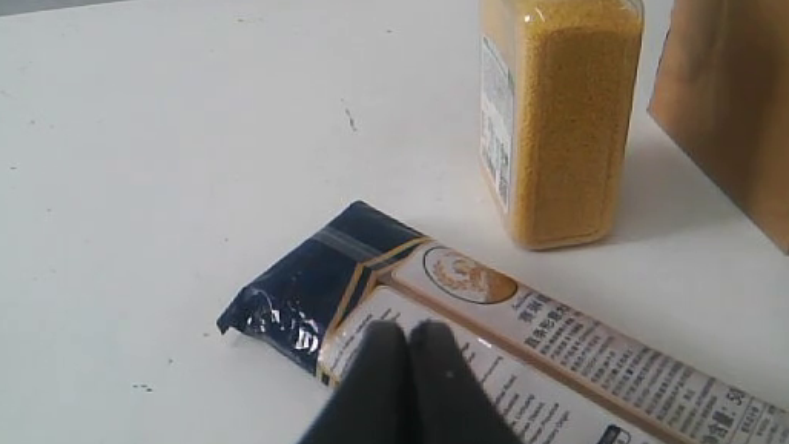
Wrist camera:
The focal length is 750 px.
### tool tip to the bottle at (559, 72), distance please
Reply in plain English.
The bottle at (559, 72) sits 8.4 inches from the gripper's fingertips.

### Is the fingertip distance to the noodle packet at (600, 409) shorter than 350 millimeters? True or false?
true

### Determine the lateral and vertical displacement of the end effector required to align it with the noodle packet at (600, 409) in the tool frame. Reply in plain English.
The in-plane displacement from the gripper axis to the noodle packet at (600, 409) amounts to 2.7 inches right and 3.9 inches down.

